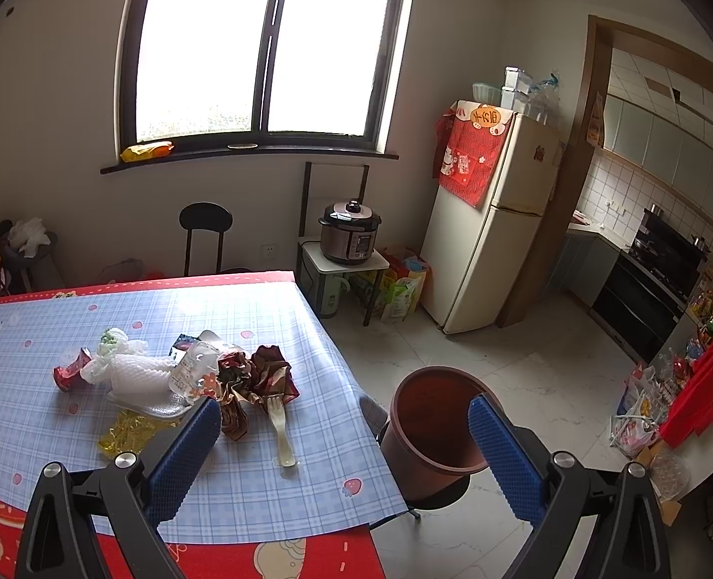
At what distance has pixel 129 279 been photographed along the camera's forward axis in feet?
4.08

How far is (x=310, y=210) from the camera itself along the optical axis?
65.07 inches

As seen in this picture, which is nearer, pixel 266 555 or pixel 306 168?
pixel 266 555

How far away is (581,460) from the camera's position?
3.792 ft

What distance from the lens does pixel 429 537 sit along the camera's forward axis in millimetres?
842

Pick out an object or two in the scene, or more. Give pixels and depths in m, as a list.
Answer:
- pale plastic spoon (282, 433): 0.411 m
- brown bin (435, 433): 0.713 m

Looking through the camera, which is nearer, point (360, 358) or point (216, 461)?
point (216, 461)

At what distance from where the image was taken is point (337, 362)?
0.55 metres

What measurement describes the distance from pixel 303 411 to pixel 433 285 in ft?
5.13

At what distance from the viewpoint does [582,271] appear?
2.56 metres

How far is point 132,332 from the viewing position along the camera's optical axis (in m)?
0.54

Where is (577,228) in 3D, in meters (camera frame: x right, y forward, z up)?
(1.859, 2.033, 0.539)

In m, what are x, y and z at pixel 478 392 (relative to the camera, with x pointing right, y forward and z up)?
(0.282, 0.627, -0.229)

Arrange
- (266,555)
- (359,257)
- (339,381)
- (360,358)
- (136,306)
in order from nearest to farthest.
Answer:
(266,555), (339,381), (136,306), (359,257), (360,358)

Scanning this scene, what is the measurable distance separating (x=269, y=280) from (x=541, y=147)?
1.46 meters

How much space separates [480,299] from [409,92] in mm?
1297

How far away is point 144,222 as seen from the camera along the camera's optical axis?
123.1 centimetres

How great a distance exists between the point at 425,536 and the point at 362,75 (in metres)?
2.27
